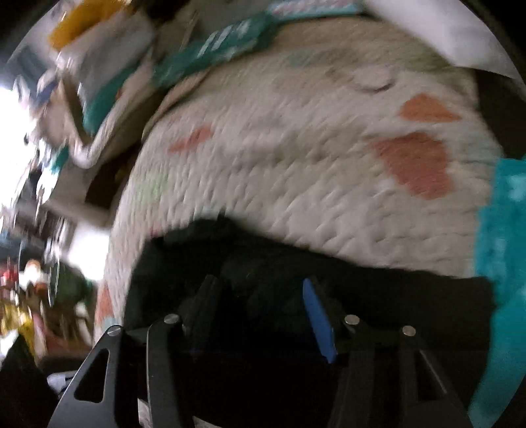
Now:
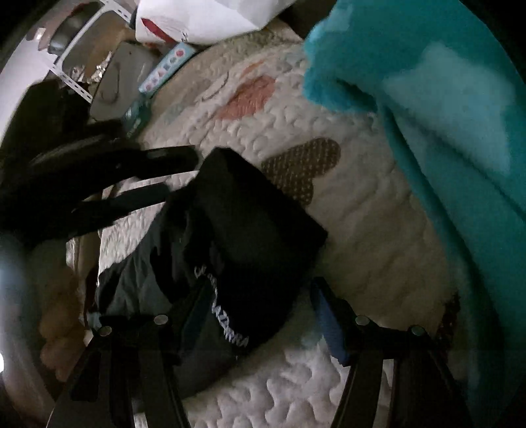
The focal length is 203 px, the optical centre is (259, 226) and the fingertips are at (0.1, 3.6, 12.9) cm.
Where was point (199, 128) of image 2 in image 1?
[344, 141]
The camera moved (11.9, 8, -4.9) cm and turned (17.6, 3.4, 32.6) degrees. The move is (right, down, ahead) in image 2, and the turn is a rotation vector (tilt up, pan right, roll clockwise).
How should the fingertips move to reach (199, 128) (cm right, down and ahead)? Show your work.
In image 1: (344, 141)
Lens distortion: too large to triangulate
Depth ~ 26.4 cm
Right of the camera ~ -8.9 cm
Down from the camera ~ -14.5 cm
From the fingertips = (right, down, depth) - fingertips = (-8.9, -14.5, 26.4) - (0.1, 3.6, 12.9) = (-9.0, -18.1, 13.5) cm
If I closed now, would that point be between the fingertips? no
